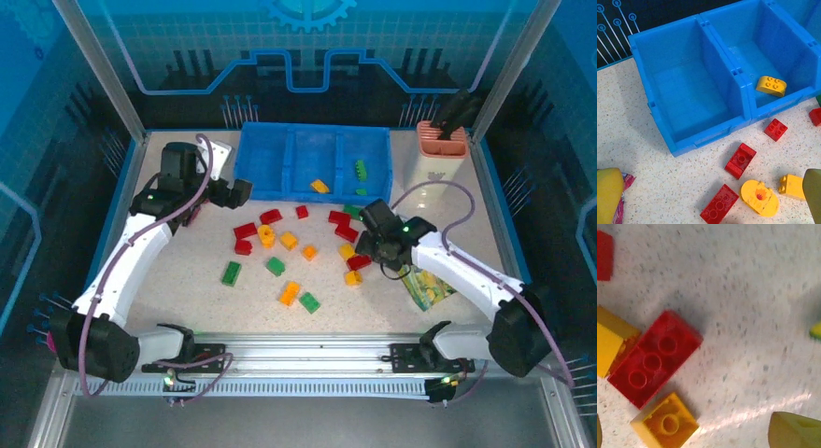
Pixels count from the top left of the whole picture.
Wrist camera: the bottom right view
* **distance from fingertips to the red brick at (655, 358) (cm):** 7.9
